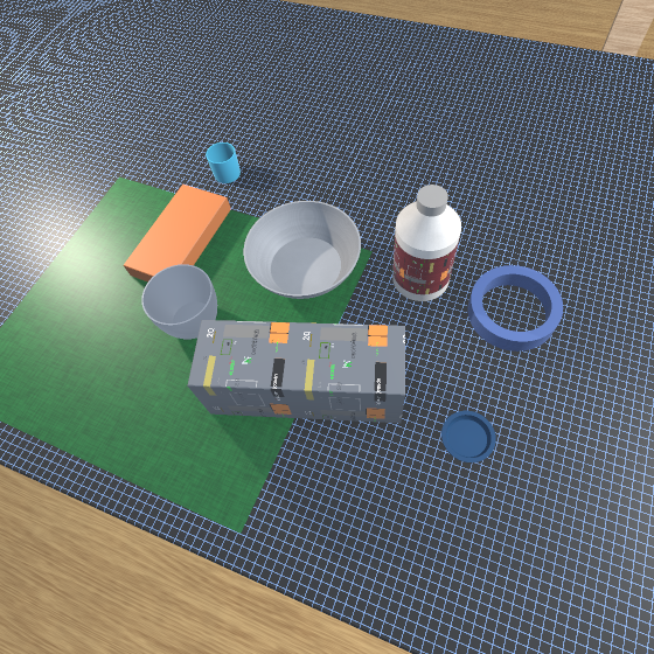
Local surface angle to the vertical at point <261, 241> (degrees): 30
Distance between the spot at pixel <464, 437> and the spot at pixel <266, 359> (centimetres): 22.0
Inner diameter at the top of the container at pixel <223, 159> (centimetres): 3.8
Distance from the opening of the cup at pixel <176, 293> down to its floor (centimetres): 5.9
